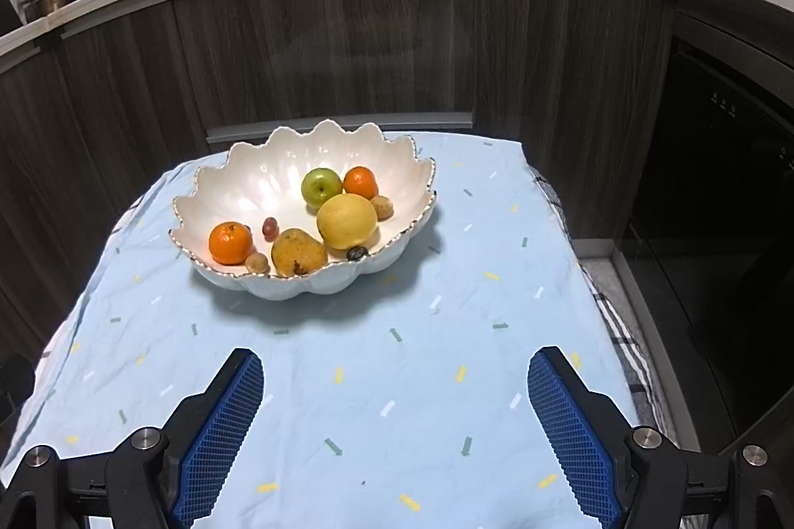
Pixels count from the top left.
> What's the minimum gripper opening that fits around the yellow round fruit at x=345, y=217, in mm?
approx. 59 mm
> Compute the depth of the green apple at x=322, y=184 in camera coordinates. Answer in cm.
approx. 46.0 cm
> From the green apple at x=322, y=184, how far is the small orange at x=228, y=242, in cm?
approx. 12.4 cm
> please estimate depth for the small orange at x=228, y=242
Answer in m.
approx. 0.400 m
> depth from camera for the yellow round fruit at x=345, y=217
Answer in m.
approx. 0.404 m
